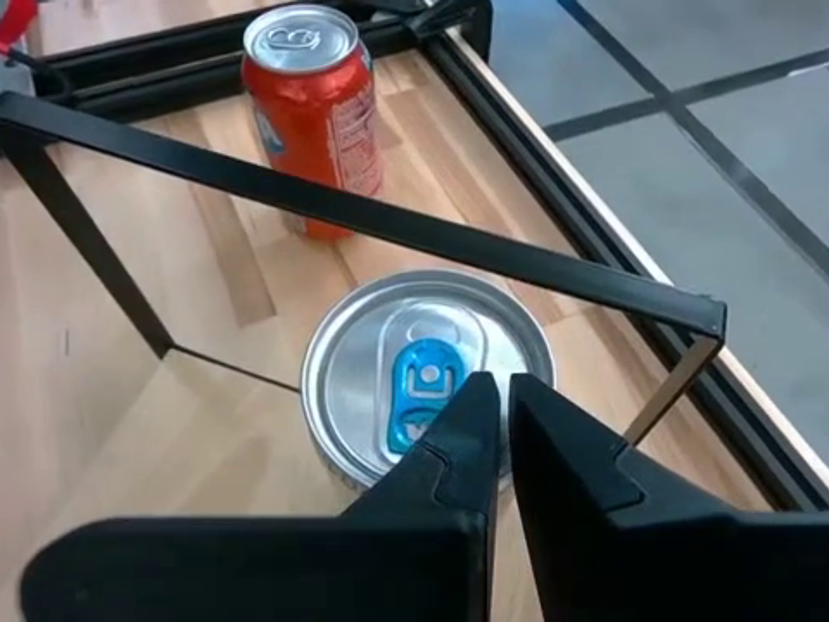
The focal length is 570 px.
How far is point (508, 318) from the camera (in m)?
0.125
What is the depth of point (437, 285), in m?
0.127
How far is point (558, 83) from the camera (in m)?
1.840
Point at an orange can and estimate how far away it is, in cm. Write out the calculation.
Pixel: (304, 61)
Endpoints: (254, 109), (373, 95)
Size in the image = √((373 − 254)² + (109 − 95)²) = 120 px
Actual size ≈ 5.8 cm
Depth = focal length × actual size / size in the image = 570 × 5.8 / 120 = 27.6 cm
